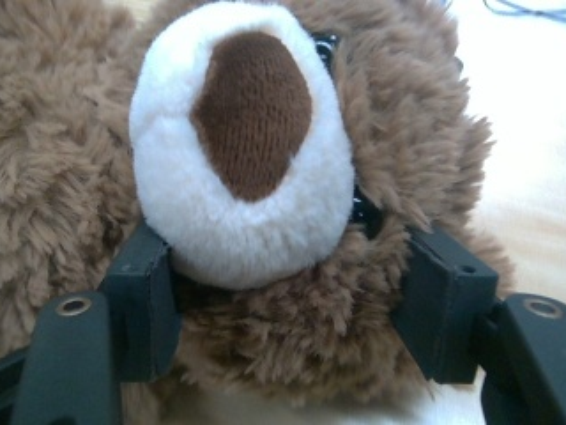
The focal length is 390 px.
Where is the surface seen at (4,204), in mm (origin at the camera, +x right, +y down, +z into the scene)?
(-64, -2, 83)

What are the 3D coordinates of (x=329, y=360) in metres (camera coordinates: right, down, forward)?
(0.011, 0.034, 0.090)

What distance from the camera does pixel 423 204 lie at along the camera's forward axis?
0.300ft

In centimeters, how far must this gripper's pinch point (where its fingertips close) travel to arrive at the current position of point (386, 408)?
6.2

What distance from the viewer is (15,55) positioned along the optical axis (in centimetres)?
10.3

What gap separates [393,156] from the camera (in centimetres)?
9.0

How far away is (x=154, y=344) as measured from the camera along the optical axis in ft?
0.234

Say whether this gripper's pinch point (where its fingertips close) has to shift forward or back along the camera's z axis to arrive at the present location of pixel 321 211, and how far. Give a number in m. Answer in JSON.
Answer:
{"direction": "back", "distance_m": 0.031}

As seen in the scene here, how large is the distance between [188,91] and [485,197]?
0.174 meters

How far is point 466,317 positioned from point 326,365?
3.2 cm

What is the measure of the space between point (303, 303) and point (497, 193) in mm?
160

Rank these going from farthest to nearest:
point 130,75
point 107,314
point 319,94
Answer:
point 130,75 → point 319,94 → point 107,314

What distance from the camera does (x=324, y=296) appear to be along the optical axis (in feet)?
0.279

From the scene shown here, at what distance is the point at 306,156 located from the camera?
0.081 metres

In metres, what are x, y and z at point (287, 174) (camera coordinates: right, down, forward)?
(0.001, -0.008, 0.081)

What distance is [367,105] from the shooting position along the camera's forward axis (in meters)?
0.088

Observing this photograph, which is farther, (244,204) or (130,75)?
(130,75)

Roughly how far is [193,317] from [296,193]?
37mm

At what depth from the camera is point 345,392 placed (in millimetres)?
105

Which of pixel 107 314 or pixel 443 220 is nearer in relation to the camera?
pixel 107 314

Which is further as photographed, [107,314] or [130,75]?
[130,75]

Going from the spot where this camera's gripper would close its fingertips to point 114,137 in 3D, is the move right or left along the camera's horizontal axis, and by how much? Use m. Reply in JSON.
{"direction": "left", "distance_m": 0.044}

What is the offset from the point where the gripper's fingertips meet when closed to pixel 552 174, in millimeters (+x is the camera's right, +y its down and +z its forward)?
(142, -26, 100)

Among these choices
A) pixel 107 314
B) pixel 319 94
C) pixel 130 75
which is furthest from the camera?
pixel 130 75

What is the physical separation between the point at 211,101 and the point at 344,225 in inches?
1.53

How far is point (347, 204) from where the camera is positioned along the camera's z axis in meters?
0.086

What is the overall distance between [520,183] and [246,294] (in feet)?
0.598
